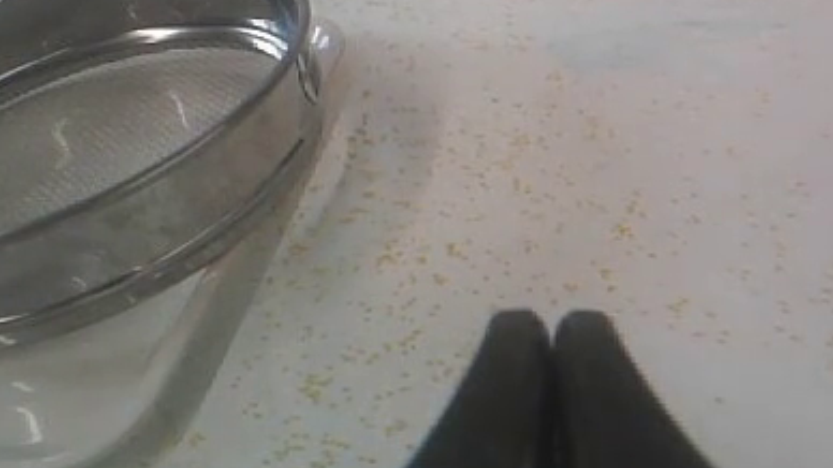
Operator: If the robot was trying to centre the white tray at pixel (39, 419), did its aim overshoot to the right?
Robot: Yes
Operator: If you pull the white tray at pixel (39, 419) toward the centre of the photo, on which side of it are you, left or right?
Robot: Right
